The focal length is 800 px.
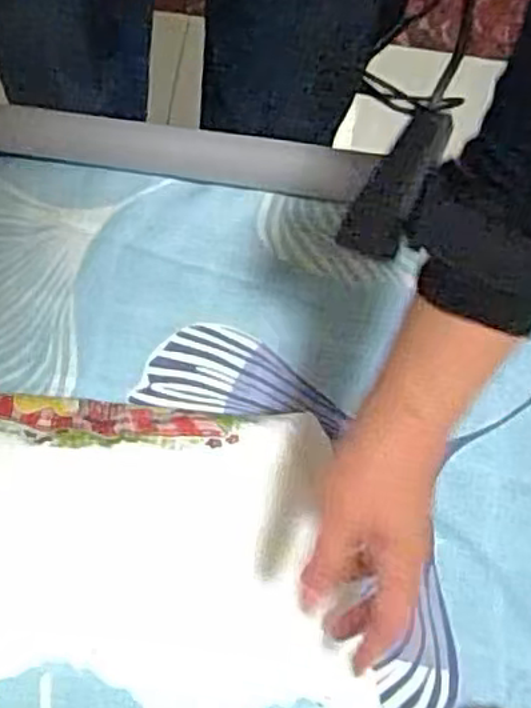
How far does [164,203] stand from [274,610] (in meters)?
0.292

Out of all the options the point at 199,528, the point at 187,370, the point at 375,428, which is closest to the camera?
the point at 375,428

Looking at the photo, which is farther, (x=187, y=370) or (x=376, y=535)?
(x=187, y=370)

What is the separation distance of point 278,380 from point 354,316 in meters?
0.067

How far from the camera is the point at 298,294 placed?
56.0cm

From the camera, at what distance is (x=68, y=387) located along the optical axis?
0.516m

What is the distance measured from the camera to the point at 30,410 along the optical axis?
47.1 centimetres

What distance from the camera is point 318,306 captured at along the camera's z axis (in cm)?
55.7

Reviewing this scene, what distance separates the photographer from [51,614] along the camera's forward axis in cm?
45.6

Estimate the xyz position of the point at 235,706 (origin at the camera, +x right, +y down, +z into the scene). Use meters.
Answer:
(-0.018, 0.209, 0.463)

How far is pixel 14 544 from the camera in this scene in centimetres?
44.9

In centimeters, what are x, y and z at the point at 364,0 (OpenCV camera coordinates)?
(6.2, -23.3, 55.8)

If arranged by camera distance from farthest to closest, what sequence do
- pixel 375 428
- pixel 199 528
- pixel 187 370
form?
pixel 187 370 > pixel 199 528 > pixel 375 428

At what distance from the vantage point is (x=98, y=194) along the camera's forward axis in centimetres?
57.5

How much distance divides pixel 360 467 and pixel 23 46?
1.325 ft

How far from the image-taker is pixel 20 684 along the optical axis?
1.477 ft

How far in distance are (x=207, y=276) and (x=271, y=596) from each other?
8.72 inches

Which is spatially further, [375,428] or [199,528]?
[199,528]

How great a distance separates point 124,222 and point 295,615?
29.1 cm

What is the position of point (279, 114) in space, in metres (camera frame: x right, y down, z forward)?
(0.008, -0.181, 0.624)

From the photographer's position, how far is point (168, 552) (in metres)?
0.463

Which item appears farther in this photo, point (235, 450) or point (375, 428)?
point (235, 450)

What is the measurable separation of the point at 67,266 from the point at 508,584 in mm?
357
